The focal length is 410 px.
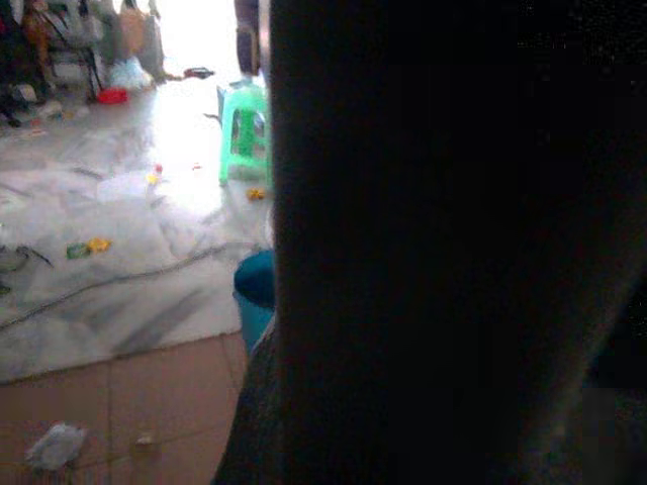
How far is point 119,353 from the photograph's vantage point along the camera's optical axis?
101.1 centimetres

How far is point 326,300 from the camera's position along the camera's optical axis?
0.199ft

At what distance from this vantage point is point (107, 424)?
862mm

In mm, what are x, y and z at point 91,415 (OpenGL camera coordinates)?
(-491, -385, -873)

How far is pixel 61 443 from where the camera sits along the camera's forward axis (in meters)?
0.81

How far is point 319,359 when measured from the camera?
65 millimetres

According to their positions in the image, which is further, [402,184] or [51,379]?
[51,379]

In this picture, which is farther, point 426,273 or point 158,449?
point 158,449

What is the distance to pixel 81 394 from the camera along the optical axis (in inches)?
35.87

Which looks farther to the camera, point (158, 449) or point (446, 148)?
point (158, 449)

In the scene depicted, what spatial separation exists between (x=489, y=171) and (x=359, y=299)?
0.03 meters

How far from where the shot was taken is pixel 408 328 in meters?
0.06

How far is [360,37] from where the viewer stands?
0.159 ft

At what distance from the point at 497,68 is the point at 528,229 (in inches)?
0.82

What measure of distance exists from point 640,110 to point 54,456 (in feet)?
3.34

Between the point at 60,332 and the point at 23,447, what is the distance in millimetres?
304

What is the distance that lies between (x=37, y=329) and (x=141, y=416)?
0.41 metres

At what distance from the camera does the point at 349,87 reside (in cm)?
5.0

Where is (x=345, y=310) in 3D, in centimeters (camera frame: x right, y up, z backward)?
(0.4, -1.1, -6.1)

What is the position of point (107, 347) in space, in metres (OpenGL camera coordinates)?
(-0.535, -0.278, -1.023)

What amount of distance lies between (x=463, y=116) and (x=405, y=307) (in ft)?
0.09
